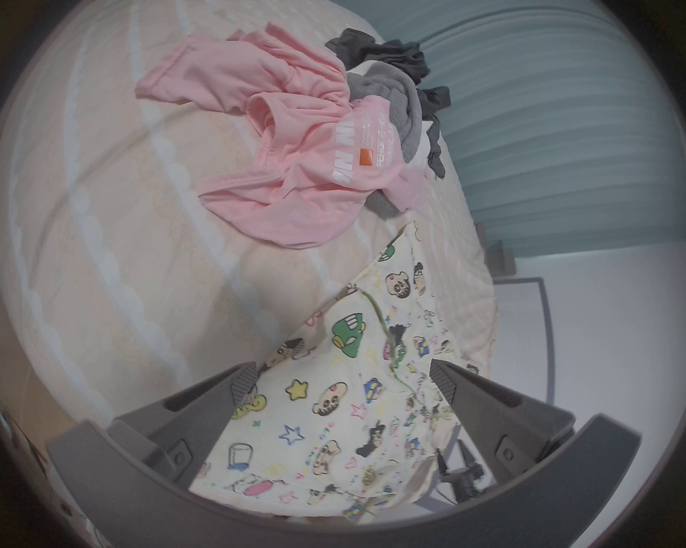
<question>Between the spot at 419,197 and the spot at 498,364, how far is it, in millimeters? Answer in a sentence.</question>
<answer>Between the spot at 498,364 and the spot at 419,197, the distance is 1040 mm.</answer>
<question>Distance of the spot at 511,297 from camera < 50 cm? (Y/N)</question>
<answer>N</answer>
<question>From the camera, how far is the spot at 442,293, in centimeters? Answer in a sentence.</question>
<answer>The spot at 442,293 is at a depth of 43.9 cm.</answer>
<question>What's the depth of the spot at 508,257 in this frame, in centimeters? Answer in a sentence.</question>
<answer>The spot at 508,257 sits 119.1 cm from the camera.</answer>
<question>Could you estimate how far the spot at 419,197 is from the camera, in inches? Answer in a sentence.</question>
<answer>The camera sees the spot at 419,197 at a depth of 10.4 in.</answer>
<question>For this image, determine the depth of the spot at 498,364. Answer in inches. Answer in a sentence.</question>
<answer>From the lens, the spot at 498,364 is about 28.8 in away.</answer>
